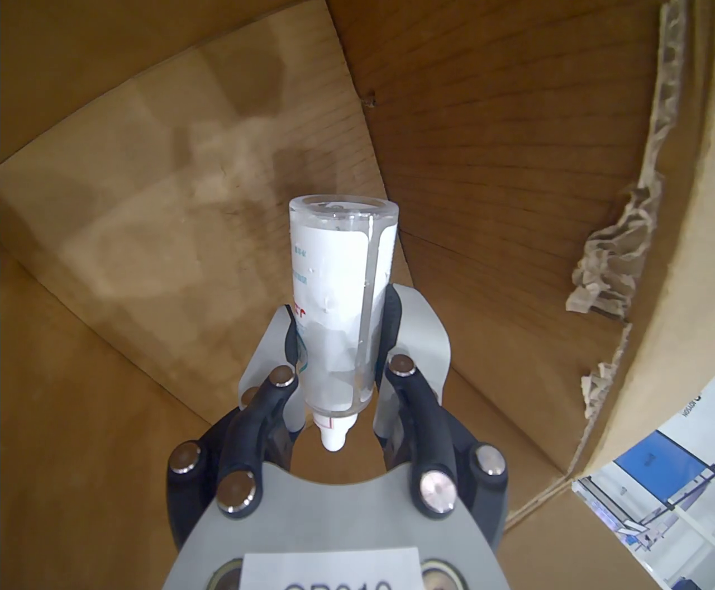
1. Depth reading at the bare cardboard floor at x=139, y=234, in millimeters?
about 154mm
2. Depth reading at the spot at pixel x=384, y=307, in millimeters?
about 110mm
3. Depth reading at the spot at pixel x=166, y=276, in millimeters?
about 169mm
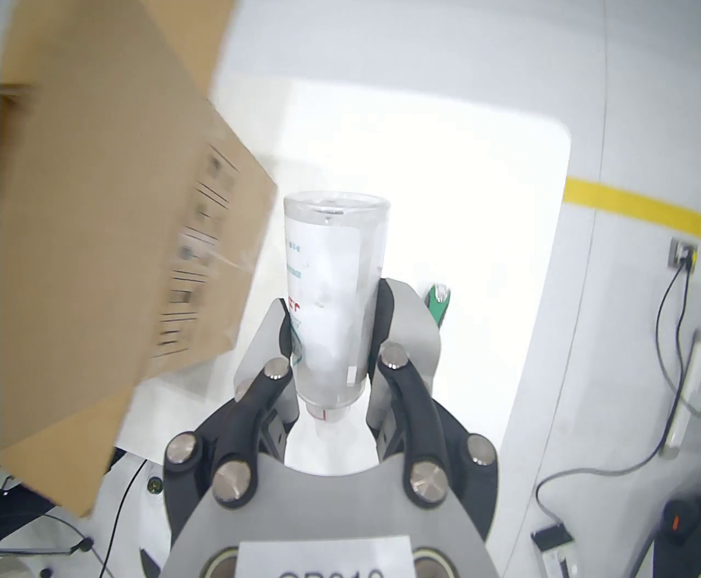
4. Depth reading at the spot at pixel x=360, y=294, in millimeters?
about 98mm
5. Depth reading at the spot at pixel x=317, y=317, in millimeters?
about 100mm
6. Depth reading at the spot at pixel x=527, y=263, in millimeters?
about 322mm
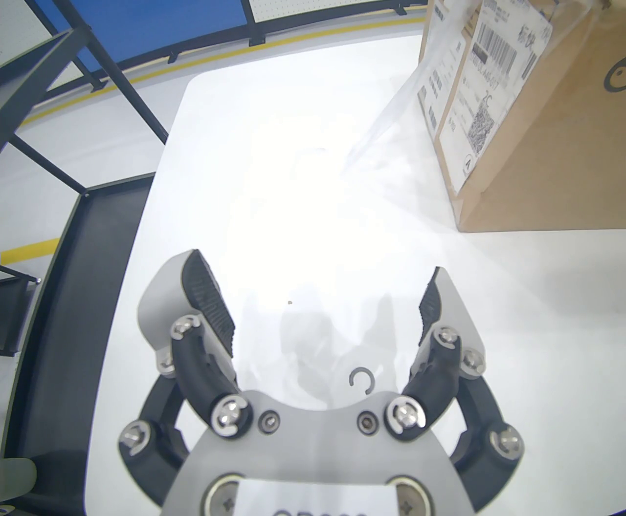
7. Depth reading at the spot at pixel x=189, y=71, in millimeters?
about 1781mm
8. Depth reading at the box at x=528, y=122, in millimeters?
about 114mm
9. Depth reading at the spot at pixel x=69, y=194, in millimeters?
about 1269mm
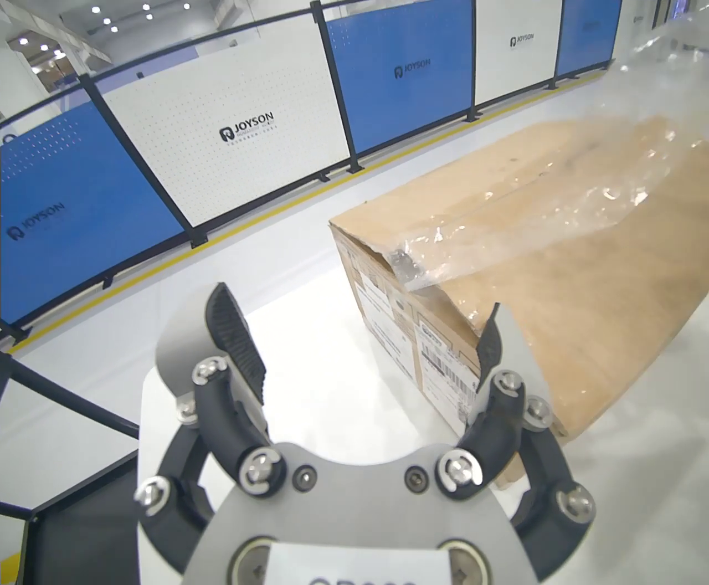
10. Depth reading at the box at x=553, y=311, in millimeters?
about 133mm
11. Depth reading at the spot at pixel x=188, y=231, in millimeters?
about 2063mm
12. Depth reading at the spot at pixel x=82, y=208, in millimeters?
about 1642mm
